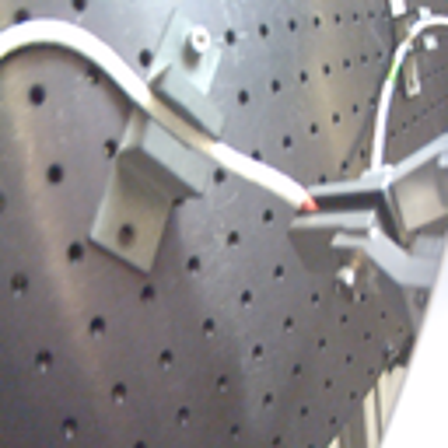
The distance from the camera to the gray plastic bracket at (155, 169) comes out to 13.7 cm.
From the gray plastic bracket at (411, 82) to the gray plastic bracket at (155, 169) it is 26.9 cm.
